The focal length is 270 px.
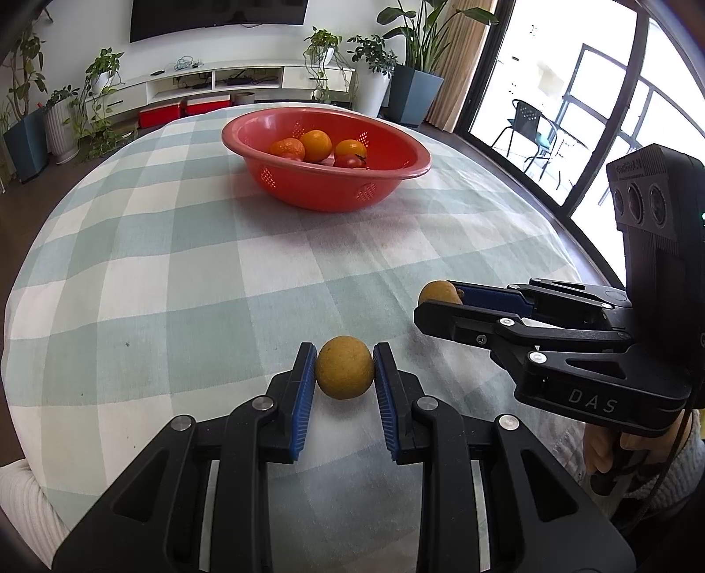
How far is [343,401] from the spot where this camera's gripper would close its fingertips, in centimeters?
2.8

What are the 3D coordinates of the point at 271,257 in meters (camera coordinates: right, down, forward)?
(-0.052, -0.018, 0.189)

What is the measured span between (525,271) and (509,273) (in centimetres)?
3.1

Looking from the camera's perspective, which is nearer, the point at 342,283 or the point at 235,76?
the point at 342,283

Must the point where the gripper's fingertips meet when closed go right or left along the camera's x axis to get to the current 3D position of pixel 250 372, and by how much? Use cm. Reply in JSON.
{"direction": "left", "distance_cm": 4.9}

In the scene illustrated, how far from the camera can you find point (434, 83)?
68.39 inches

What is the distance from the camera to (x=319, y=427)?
122 millimetres

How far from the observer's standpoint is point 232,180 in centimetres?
24.3

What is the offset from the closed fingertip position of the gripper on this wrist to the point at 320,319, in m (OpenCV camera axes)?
(-0.014, -0.013, 0.034)

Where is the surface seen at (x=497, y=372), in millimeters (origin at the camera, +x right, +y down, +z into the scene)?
(106, 62, 159)

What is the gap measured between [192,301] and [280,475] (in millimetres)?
114

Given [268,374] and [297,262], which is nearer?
[268,374]

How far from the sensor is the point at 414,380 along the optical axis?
0.096 meters

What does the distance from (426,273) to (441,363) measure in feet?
0.253

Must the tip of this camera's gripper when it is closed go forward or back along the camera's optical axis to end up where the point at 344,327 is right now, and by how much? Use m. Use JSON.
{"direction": "forward", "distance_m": 0.034}

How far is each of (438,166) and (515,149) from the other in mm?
2572

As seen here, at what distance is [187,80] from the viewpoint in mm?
1378

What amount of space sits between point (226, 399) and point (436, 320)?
114 millimetres

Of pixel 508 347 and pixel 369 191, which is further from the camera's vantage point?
pixel 369 191

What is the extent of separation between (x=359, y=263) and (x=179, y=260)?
13.3cm

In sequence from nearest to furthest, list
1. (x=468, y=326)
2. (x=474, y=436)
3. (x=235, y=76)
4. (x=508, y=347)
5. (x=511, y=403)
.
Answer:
(x=474, y=436), (x=508, y=347), (x=468, y=326), (x=511, y=403), (x=235, y=76)

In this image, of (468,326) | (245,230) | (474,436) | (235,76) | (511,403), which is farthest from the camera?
(235,76)

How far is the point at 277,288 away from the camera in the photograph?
17.3 cm

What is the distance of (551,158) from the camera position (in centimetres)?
185.4

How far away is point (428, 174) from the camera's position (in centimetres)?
33.5

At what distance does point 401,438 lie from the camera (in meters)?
0.068

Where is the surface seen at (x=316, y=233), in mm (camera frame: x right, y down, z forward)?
(-22, -39, 214)
